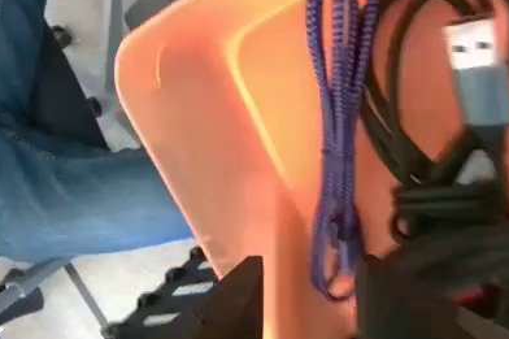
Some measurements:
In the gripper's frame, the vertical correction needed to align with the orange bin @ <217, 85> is 3.7 centimeters up.
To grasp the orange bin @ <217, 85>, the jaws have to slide left.
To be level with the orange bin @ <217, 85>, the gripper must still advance 9.8 centimeters.
